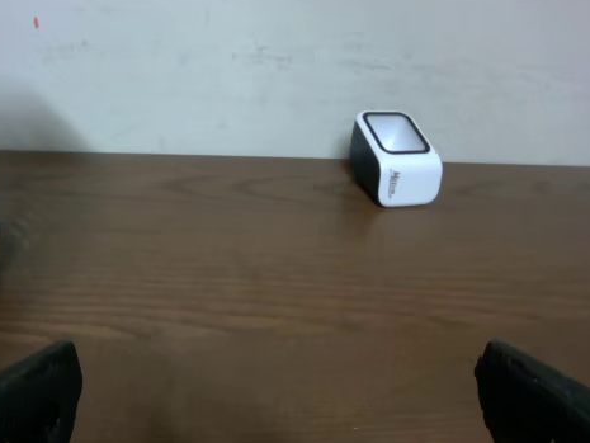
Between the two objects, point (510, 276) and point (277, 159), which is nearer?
point (510, 276)

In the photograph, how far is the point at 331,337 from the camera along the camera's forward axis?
0.33 metres

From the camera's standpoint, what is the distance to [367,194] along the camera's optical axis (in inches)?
21.48

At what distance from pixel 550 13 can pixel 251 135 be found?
0.45 meters

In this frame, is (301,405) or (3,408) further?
(301,405)

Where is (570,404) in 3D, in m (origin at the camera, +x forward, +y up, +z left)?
(0.067, -0.029, -0.044)

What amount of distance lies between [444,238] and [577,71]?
1.279 ft

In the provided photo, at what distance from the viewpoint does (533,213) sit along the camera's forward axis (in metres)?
0.55

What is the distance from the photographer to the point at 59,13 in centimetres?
49.9

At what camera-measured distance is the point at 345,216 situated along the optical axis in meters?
0.49

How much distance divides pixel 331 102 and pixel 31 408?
0.58m

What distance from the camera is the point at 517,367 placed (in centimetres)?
8.2

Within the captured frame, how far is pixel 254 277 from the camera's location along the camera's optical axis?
14.82 inches

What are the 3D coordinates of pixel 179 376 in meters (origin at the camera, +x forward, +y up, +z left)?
(0.277, -0.105, 0.079)

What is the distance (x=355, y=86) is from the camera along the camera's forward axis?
0.60m

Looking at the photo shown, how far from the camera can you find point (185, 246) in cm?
40.3

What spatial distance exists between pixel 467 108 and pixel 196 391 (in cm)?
57.7

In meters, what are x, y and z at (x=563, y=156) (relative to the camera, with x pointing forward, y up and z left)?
(0.719, 0.111, -0.459)

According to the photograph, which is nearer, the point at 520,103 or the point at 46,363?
the point at 46,363

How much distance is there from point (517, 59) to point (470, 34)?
0.286ft

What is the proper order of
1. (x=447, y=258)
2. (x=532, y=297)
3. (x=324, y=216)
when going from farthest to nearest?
(x=324, y=216), (x=447, y=258), (x=532, y=297)

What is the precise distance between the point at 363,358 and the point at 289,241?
156 mm

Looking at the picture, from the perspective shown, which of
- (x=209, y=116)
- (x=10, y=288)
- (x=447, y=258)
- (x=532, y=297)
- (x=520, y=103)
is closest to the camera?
(x=10, y=288)
